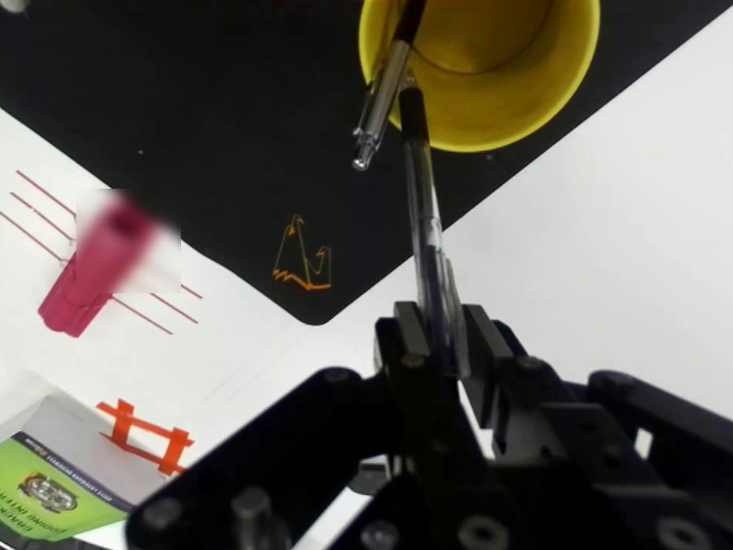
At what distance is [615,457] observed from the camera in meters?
0.093

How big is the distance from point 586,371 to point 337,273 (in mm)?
203

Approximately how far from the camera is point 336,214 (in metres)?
0.376

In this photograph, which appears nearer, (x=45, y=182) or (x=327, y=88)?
(x=327, y=88)

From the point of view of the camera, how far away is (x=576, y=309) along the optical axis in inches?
15.40

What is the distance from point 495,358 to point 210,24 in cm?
26.9

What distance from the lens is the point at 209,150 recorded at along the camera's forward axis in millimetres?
362

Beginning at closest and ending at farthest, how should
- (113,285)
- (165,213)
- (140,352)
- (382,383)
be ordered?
(382,383), (165,213), (113,285), (140,352)

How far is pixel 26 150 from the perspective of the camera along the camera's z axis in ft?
1.297

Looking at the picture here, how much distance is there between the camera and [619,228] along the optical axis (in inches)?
13.66

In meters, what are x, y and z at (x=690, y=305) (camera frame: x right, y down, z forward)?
(0.213, 0.020, 0.373)

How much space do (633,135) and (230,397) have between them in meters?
0.409

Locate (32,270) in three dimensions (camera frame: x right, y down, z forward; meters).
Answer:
(-0.294, -0.004, 0.476)

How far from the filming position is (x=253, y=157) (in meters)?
0.360

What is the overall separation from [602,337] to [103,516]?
1.983 feet

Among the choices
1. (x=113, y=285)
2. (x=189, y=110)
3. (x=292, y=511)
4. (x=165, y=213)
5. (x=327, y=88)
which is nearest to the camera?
(x=292, y=511)

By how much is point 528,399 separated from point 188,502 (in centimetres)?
7.0

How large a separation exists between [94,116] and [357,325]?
24.0cm

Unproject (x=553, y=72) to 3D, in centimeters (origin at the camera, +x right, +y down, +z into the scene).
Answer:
(7.9, -8.6, 23.7)

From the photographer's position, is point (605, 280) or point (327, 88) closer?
point (327, 88)

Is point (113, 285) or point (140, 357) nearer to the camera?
point (113, 285)

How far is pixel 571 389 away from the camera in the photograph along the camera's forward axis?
12.8 centimetres

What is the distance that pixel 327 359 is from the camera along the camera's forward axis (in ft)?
1.550
